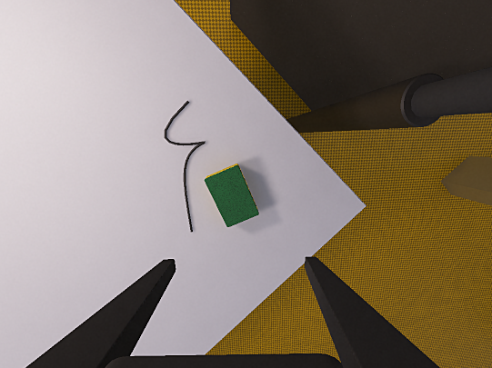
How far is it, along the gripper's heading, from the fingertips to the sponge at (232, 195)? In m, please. 0.232 metres
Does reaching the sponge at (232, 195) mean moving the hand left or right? left
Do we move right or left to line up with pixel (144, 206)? left
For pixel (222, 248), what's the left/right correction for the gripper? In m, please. left: 0.052 metres
